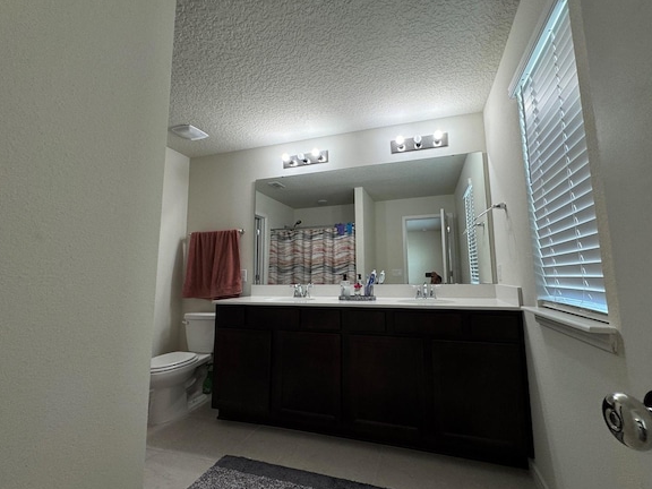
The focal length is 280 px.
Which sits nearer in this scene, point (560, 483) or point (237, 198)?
point (560, 483)

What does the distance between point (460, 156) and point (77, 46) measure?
2.28m

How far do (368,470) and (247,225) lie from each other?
2.16m

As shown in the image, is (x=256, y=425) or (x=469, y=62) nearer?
(x=469, y=62)

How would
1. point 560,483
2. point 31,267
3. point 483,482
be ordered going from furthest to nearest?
point 483,482 > point 560,483 > point 31,267

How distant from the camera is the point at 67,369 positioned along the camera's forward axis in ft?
1.78

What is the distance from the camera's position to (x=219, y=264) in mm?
2754

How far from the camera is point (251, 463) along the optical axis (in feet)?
5.33

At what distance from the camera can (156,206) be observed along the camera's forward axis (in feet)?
2.49

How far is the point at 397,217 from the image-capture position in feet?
7.76

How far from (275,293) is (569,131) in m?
2.34

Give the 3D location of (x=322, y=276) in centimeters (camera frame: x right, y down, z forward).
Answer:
(-3, 29, 254)

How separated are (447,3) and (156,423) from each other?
321 centimetres

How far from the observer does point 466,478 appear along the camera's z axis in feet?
4.77

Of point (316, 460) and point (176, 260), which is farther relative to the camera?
point (176, 260)

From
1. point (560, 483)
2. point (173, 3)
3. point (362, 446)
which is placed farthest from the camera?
point (362, 446)

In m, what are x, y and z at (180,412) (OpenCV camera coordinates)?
(-1.14, 1.32, 2.27)

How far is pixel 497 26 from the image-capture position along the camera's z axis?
141 centimetres

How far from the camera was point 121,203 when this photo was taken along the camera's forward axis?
66 centimetres

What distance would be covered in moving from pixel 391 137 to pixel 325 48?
1.00m

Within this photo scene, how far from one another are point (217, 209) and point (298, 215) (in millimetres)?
880

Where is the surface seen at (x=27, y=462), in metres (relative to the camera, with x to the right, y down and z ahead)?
(-0.48, 0.35, 0.48)

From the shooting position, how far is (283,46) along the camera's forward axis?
1.58m
